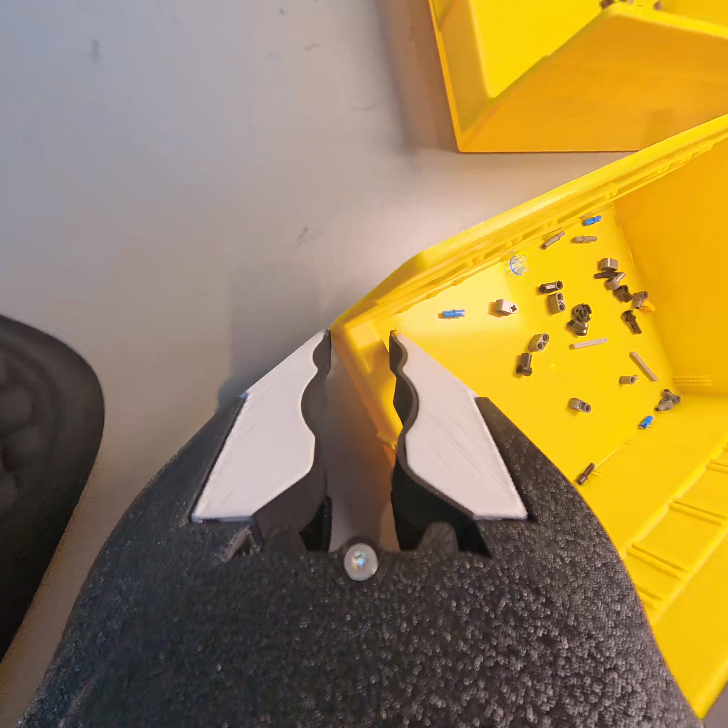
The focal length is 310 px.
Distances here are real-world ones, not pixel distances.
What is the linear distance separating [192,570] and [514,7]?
1.246 feet

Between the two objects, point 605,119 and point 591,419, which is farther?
point 591,419

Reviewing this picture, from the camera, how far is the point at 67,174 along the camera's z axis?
145 millimetres

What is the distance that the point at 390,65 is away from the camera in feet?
0.660

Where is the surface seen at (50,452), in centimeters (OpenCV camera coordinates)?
(-13.0, 3.7, 12.7)

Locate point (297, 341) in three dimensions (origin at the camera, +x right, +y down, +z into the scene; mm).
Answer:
(-39, -13, 179)

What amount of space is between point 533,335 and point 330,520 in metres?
0.192

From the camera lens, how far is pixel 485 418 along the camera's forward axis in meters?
0.086

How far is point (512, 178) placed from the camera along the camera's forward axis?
0.762ft

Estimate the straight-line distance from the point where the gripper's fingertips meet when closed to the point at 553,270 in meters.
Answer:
0.180

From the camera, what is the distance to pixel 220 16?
0.553 feet

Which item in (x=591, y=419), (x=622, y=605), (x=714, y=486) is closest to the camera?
(x=622, y=605)

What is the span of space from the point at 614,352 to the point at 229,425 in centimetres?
30.6

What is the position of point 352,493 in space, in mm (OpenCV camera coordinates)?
(-7, 79, 187)

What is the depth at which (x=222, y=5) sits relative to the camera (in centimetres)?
16.9

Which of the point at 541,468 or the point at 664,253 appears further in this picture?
the point at 664,253

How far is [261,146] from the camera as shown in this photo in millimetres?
174

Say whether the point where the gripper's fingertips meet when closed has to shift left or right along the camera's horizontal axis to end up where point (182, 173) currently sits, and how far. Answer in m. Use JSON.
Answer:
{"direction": "left", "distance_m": 0.096}

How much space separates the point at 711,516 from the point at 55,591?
353 millimetres

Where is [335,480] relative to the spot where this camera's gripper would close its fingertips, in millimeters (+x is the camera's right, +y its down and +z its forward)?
(-17, 84, 31)

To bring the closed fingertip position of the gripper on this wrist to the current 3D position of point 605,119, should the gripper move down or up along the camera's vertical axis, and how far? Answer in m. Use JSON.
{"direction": "up", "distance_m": 0.148}

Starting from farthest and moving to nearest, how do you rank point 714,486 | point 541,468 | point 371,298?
point 714,486 > point 371,298 > point 541,468

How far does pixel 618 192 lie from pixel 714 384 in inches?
8.67

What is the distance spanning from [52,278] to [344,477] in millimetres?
178

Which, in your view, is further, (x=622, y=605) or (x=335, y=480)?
(x=335, y=480)

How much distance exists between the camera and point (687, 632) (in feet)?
0.474

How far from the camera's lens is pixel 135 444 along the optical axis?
0.152 meters
